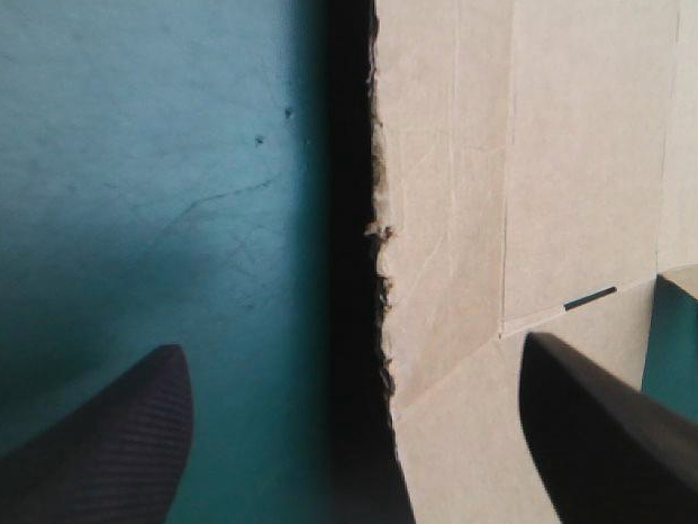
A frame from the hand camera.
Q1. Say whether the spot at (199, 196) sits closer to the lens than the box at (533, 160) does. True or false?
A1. true

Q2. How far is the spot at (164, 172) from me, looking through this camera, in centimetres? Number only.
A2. 14.4

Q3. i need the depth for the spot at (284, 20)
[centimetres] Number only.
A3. 16.1

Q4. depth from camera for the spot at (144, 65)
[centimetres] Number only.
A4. 13.7

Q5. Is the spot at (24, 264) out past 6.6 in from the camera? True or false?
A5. false

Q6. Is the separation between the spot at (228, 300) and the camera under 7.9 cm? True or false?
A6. false

